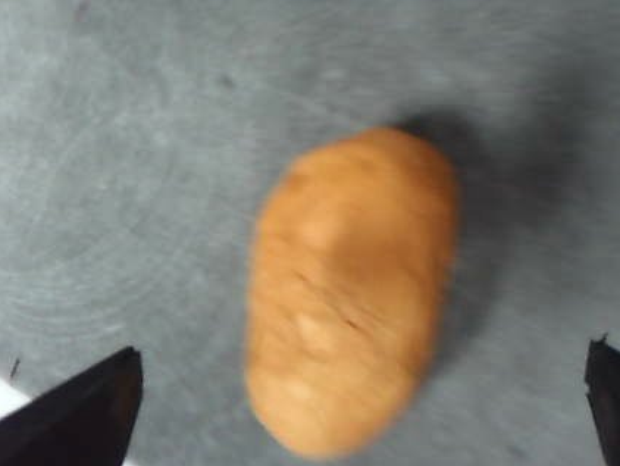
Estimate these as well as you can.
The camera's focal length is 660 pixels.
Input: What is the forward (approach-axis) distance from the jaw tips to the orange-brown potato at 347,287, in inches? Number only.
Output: 1.6
